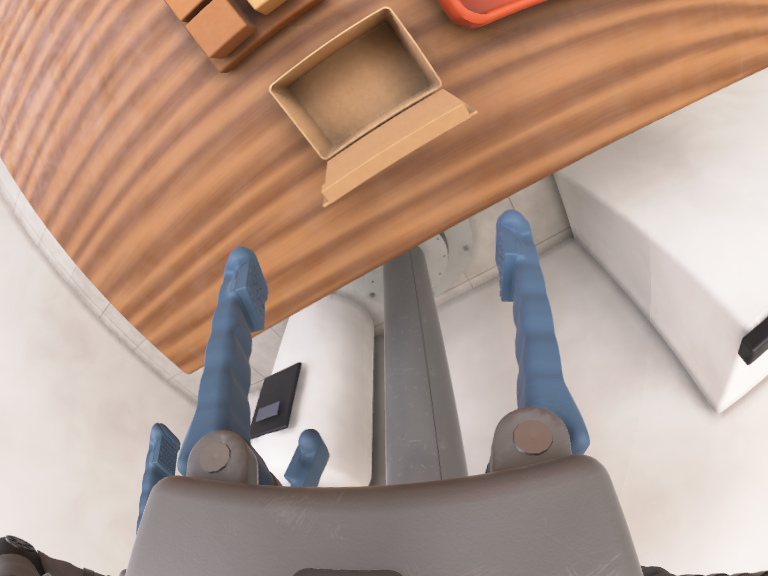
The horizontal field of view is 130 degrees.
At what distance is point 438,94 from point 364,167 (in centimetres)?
10.9

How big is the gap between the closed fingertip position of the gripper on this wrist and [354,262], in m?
0.27

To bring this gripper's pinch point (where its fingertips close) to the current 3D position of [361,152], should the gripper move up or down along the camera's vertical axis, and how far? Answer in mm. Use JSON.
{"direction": "up", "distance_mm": 91}

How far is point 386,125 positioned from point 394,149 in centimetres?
7.8

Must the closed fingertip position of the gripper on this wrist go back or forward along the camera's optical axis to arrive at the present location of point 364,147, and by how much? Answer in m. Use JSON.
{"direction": "forward", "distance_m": 0.088}

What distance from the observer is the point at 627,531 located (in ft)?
0.12

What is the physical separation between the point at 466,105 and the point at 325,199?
12.2 centimetres

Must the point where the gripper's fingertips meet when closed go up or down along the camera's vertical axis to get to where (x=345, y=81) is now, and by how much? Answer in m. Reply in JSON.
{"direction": "up", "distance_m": 0.198}

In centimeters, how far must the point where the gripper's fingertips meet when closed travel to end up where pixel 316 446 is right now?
13.5

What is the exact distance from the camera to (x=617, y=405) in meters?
0.72

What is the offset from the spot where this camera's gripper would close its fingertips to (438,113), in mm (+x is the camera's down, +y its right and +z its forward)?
(-96, 40, 26)

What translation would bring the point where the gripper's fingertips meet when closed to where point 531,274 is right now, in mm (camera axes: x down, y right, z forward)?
(14, 60, -55)

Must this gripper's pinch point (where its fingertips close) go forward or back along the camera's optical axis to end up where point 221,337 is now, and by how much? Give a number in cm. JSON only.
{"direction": "back", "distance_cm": 6.0}

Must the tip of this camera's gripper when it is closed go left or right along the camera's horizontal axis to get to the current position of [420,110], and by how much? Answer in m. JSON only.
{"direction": "right", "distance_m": 0.034}

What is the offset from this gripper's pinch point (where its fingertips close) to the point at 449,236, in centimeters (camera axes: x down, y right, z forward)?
(-17.4, 24.9, 106.9)

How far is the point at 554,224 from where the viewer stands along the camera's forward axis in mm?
1259

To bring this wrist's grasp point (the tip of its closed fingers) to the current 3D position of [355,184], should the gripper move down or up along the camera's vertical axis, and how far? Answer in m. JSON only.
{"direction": "up", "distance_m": 0.052}

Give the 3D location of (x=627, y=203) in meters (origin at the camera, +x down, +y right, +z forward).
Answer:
(-0.232, 0.670, 0.747)

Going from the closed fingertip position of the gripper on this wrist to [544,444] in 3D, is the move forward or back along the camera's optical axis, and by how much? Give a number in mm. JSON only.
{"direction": "back", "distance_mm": 113}

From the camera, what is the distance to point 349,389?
42.19 inches
